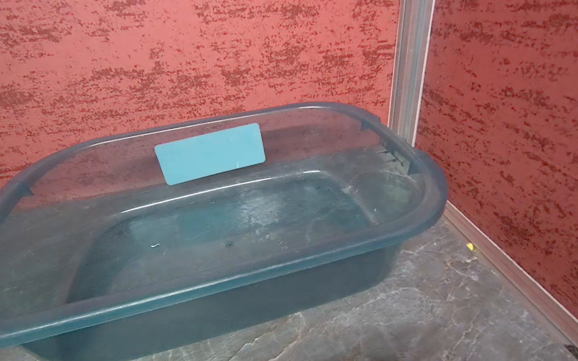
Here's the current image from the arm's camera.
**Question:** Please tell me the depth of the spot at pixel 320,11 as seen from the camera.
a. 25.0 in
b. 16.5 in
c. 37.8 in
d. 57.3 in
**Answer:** b. 16.5 in

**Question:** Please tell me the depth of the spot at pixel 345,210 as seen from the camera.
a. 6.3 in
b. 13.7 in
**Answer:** b. 13.7 in

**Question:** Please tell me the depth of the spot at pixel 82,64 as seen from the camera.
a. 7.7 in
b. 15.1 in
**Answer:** b. 15.1 in

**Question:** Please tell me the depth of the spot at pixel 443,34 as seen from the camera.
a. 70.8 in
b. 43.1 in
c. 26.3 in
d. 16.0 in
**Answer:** d. 16.0 in

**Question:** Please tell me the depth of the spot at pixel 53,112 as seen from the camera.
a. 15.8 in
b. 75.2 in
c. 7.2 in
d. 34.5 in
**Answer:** a. 15.8 in

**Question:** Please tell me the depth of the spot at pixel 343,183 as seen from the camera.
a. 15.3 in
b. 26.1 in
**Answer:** a. 15.3 in

